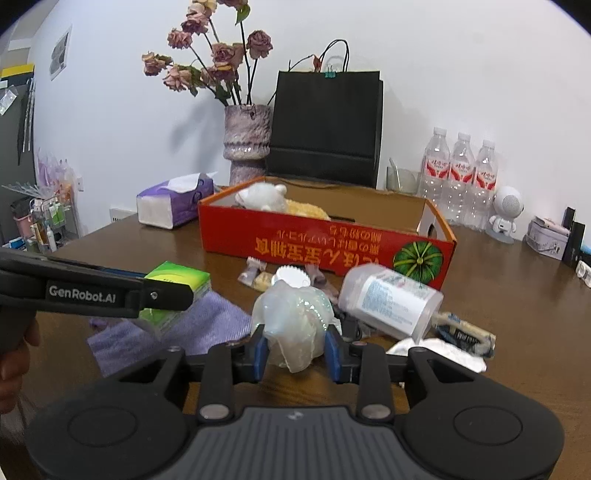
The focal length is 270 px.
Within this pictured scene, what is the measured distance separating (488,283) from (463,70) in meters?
0.525

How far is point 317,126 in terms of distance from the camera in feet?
1.842

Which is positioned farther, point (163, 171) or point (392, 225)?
point (163, 171)

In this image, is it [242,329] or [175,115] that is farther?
[175,115]

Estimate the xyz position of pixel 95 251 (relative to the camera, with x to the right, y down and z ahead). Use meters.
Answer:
(-0.339, -0.026, 0.373)

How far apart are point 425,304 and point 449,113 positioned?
57.2 centimetres

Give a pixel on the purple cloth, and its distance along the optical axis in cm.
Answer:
[207,328], 23.3 cm

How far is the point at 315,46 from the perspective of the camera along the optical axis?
1.821 ft

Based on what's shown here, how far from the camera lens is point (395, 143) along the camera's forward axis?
60.5 cm

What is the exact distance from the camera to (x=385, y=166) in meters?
0.641

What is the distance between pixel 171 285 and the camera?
0.465 ft

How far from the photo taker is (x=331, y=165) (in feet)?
1.908

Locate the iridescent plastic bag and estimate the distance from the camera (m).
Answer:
[295,321], 0.133 m

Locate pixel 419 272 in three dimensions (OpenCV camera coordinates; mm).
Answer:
(143, 7, 298)

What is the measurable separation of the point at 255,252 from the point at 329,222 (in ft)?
0.356

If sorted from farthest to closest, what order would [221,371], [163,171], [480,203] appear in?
[163,171] → [480,203] → [221,371]

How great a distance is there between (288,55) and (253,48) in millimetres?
180

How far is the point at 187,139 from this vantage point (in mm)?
827

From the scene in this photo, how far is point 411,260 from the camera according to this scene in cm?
29.5
